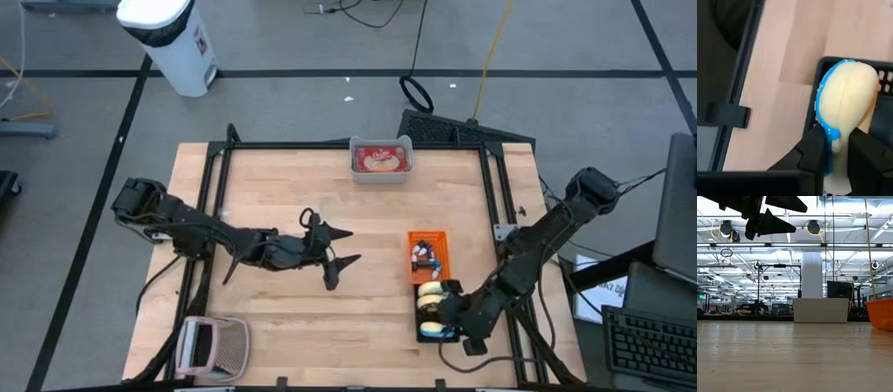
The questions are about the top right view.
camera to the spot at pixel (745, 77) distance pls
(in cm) About 24.3 centimeters
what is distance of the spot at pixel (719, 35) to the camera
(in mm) About 556 millimeters
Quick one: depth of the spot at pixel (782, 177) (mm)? About 36 millimeters
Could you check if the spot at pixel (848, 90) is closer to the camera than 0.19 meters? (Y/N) Y
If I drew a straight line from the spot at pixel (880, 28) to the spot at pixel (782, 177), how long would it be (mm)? About 201 millimeters
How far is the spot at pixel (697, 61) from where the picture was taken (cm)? About 51.2 centimeters
